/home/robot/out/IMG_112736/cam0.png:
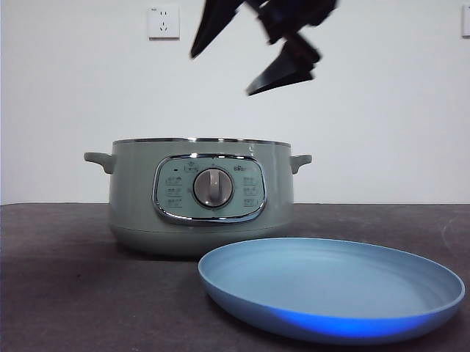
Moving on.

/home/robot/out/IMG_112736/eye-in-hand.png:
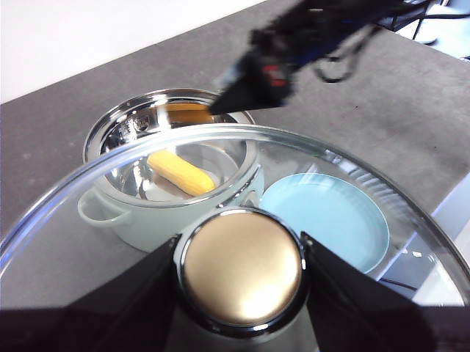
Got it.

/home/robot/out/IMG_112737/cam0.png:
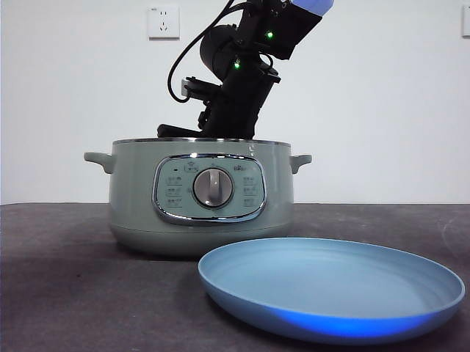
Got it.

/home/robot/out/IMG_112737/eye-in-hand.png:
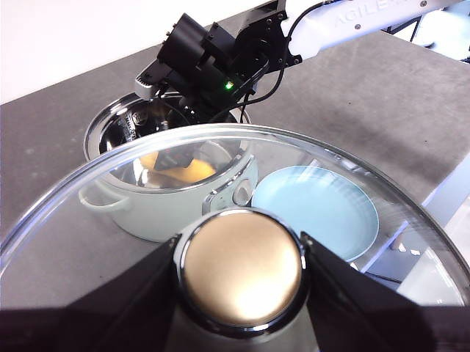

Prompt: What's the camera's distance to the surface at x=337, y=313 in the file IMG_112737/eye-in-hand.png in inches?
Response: 3.6

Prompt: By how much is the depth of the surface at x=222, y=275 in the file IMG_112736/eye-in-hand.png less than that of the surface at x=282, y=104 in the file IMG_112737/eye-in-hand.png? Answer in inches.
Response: 25.6

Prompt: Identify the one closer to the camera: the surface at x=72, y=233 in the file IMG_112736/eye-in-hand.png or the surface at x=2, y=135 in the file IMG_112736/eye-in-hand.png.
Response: surface at x=72, y=233 in the file IMG_112736/eye-in-hand.png

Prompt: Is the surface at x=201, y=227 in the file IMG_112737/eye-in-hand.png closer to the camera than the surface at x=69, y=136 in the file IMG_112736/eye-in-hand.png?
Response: yes

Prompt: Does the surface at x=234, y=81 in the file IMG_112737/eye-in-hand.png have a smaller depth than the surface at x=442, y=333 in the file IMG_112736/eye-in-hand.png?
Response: no

